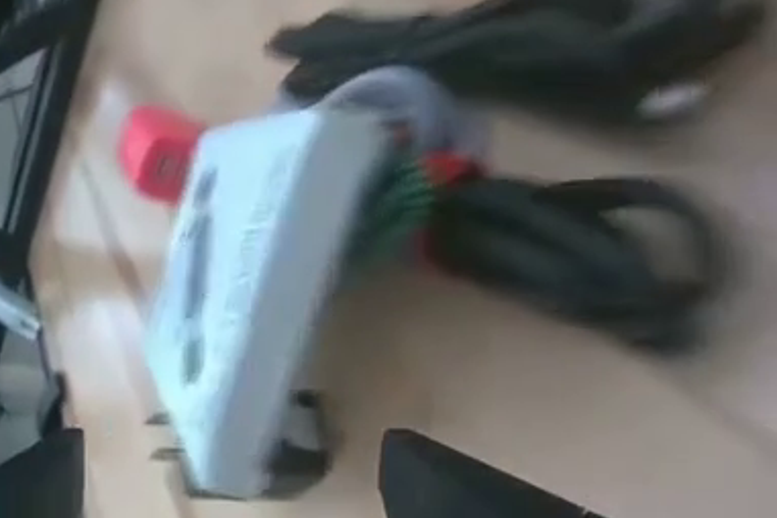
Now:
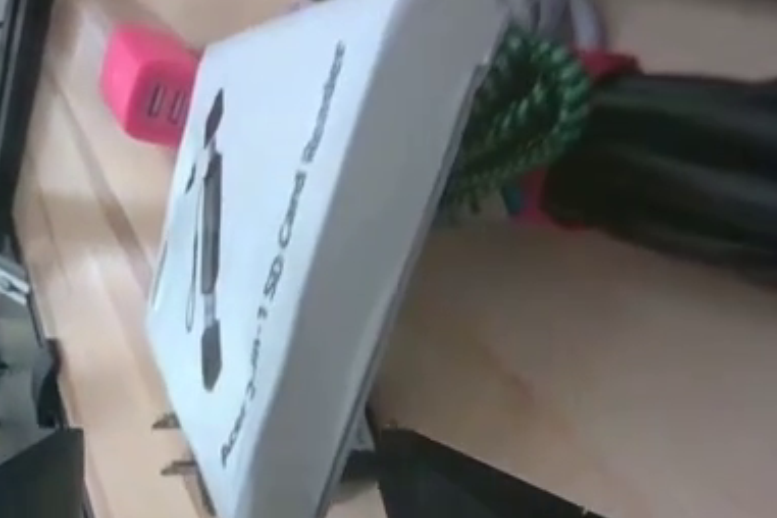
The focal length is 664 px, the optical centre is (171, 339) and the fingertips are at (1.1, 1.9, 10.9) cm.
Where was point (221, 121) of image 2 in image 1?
[213, 192]
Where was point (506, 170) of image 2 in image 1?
[390, 234]
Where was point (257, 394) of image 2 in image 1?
[221, 379]
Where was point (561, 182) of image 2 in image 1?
[432, 245]
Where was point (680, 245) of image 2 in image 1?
[505, 288]
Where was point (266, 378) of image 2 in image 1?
[227, 368]
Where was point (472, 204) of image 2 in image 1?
[370, 255]
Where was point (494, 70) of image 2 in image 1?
[370, 175]
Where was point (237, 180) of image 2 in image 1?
[217, 232]
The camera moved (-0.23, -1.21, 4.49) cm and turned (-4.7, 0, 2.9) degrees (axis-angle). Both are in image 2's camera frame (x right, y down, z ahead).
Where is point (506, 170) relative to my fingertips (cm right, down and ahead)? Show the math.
In image 1: (390, 234)
Lens distortion: small
Without the rotation = (390, 234) rotated by (4.7, 0, -2.9) degrees = (387, 166)
Disparity in x = 387 − 506 = -119 px
Pixels from centre = 387 − 171 = 216 px
Depth = (focal length × move right − pixels from centre × move ahead) ÷ disparity = (664 × (-0.23) − 216 × 4.49) ÷ (-119) = (-152.72 − 969.84) ÷ (-119) = -1122.56 ÷ (-119) = 9.4 cm
Right of the camera = (x − centre x) × depth ÷ focal length = (506 − 171) × 9.4 ÷ 664 = 4.7 cm
Down from the camera = (y − centre y) × depth ÷ focal length = (170 − 339) × 9.4 ÷ 664 = -2.4 cm
Offset = (right, down, depth) − fingertips = (4.7, -2.4, 9.4) − (1.1, 1.9, 10.9) = (3.6, -4.3, -1.5) cm
Would the fingertips close on that exact spot? no
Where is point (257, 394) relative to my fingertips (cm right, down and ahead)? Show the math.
In image 1: (221, 379)
Lens distortion: small
Without the rotation = (221, 379) rotated by (4.7, 0, -2.9) degrees = (222, 322)
Disparity in y = 322 − 394 = -72 px
Pixels from centre = 322 − 339 = -17 px
Depth = (focal length × move down − pixels from centre × move ahead) ÷ disparity = (664 × (-1.21) − (-17) × 4.49) ÷ (-72) = (-803.44 − (-76.33)) ÷ (-72) = -727.11 ÷ (-72) = 10.1 cm
Right of the camera = (x − centre x) × depth ÷ focal length = (257 − 171) × 10.1 ÷ 664 = 1.3 cm
Down from the camera = (y − centre y) × depth ÷ focal length = (394 − 339) × 10.1 ÷ 664 = 0.8 cm
Offset = (right, down, depth) − fingertips = (1.3, 0.8, 10.1) − (1.1, 1.9, 10.9) = (0.2, -1.1, -0.8) cm
Would the fingertips close on that exact spot? maybe
